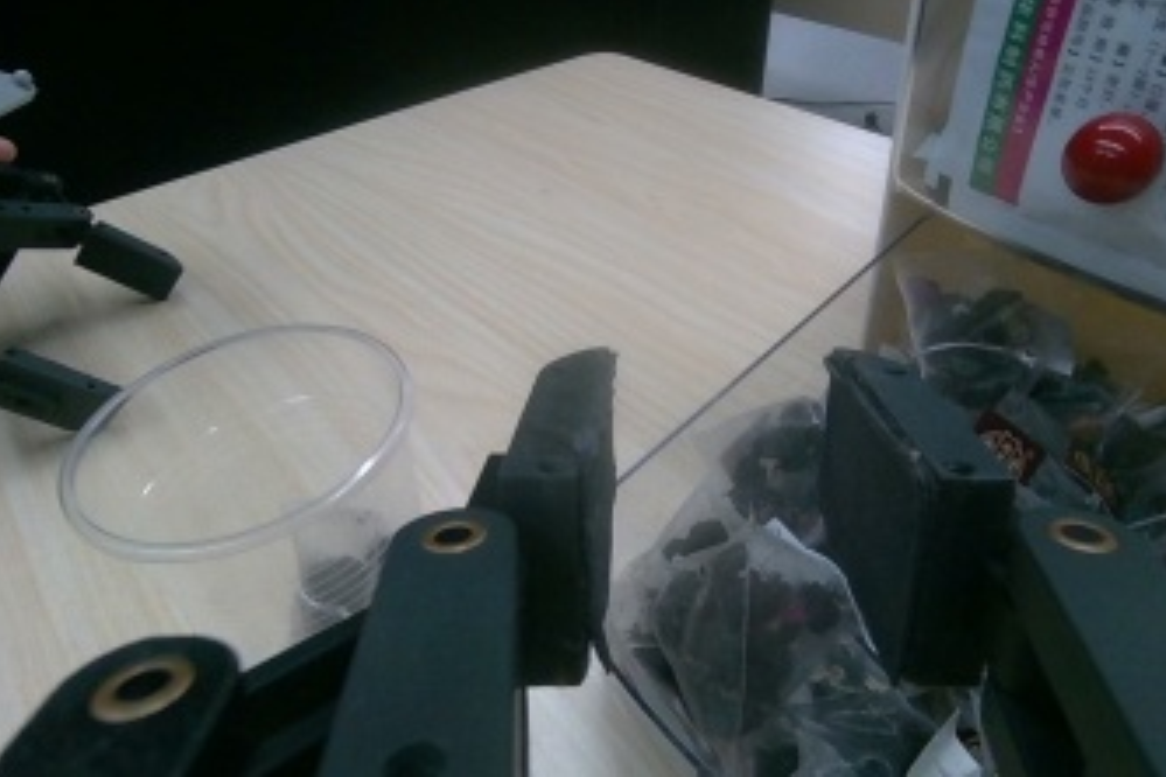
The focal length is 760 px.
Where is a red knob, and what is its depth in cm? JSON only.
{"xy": [1118, 148], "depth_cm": 14.3}
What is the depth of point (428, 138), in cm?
50.8
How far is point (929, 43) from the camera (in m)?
0.18
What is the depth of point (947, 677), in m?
0.08
